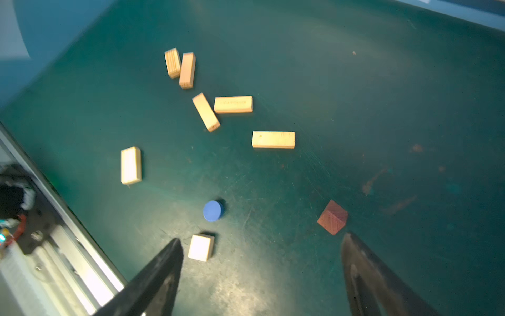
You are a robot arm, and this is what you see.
1. Which half of the frame is the better place to drop a tool that must not touch the dark reddish-brown cube at pixel (332, 216), right or left?
left
2. After a left-right mirror of this image, would the dark reddish-brown cube at pixel (332, 216) sit in the right or left half?
left
